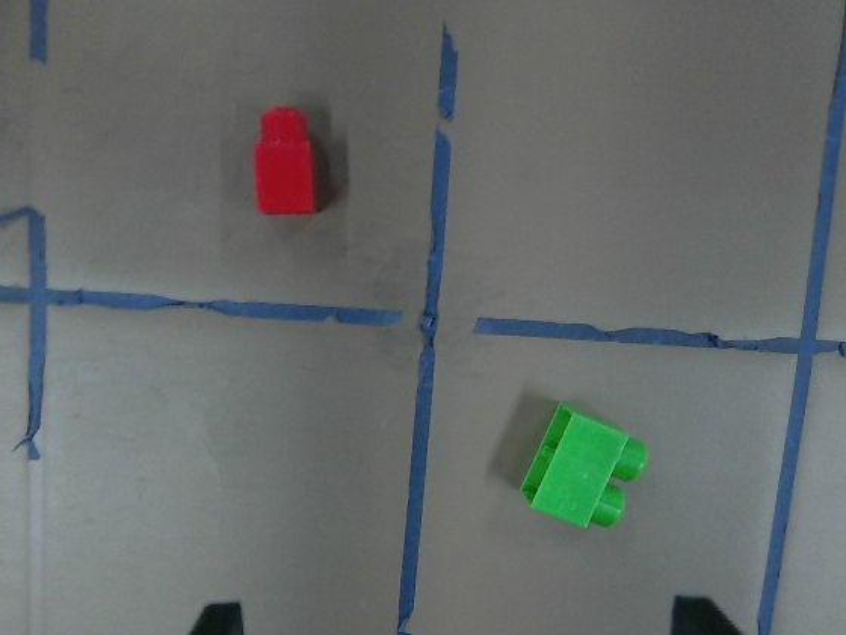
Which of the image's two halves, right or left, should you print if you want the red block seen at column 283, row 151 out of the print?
right
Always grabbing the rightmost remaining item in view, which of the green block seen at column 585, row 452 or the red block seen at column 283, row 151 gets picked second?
the red block
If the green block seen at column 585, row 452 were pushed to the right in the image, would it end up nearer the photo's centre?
no
